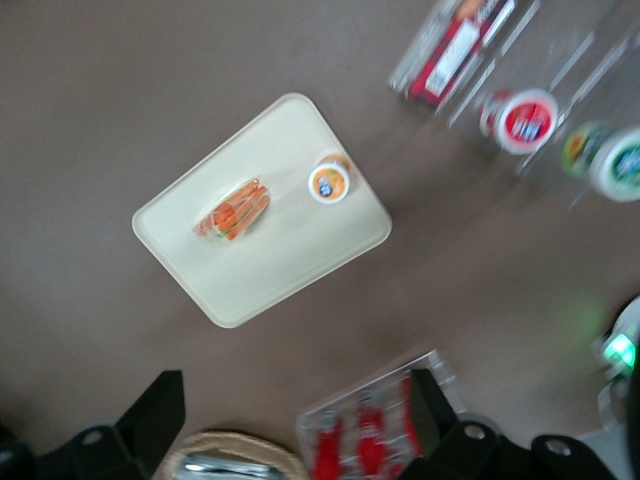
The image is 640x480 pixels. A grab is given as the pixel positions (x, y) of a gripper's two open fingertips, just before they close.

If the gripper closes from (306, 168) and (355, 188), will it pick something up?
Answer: Yes

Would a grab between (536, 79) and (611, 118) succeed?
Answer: No

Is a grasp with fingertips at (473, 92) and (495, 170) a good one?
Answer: No

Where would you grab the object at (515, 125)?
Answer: [[501, 157], [534, 80]]

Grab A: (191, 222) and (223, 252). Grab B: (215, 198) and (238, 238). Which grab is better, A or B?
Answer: B

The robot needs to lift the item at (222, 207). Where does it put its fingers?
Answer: [[216, 200], [246, 233]]

